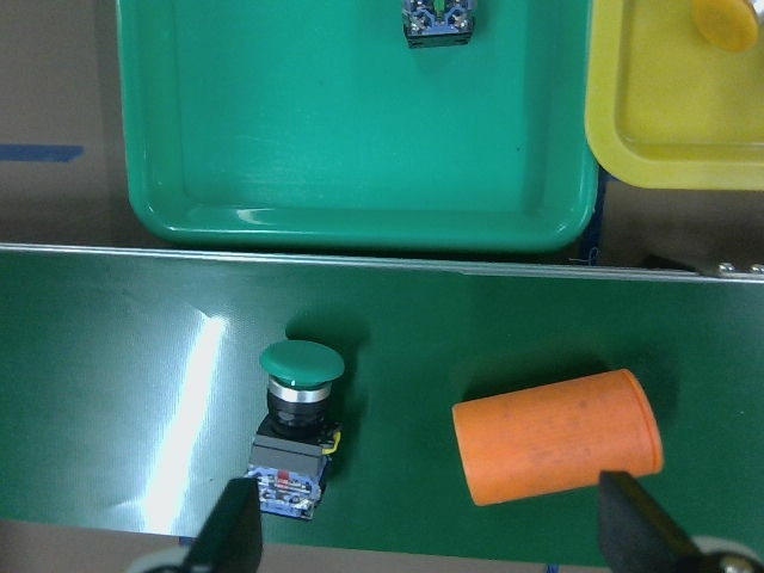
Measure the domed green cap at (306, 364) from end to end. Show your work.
True size: about 3.8 cm
Edges: (260, 364), (343, 364)
Size in the image = 343 - 260 = 83 px
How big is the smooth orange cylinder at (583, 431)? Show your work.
True size: about 8.0 cm
Edges: (460, 456), (655, 417)
Size in the image = sqrt((655 - 460)^2 + (456 - 417)^2) = 199 px
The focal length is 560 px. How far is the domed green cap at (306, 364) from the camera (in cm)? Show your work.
Distance from the camera = focal length * true size / size in the image = 560 * 3.8 / 83 = 25.6 cm
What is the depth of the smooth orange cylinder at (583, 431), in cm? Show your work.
Distance from the camera = focal length * true size / size in the image = 560 * 8.0 / 199 = 22.5 cm
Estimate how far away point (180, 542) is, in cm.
37.8
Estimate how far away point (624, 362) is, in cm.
25.9
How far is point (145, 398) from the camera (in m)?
0.281
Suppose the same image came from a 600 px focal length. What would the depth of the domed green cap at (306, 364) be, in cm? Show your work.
Distance from the camera = focal length * true size / size in the image = 600 * 3.8 / 83 = 27.5 cm
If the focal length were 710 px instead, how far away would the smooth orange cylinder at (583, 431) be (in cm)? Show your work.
Distance from the camera = focal length * true size / size in the image = 710 * 8.0 / 199 = 28.5 cm
